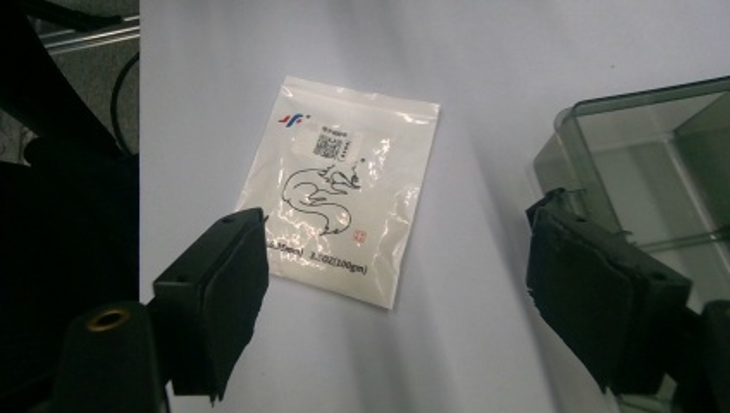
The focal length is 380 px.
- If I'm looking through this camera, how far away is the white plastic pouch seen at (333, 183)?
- The depth is 16.5cm.
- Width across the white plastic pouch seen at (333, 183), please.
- I'd estimate 7.6cm.
